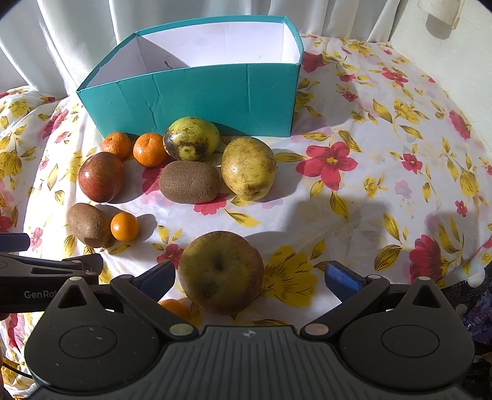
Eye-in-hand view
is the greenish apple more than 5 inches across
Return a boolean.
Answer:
false
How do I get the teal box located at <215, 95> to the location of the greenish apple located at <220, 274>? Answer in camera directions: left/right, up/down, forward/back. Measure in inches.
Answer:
right by 1 inch, then down by 7 inches, then back by 3 inches
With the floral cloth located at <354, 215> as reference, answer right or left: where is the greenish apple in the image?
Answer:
left
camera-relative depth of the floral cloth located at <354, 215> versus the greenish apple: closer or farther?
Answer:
farther
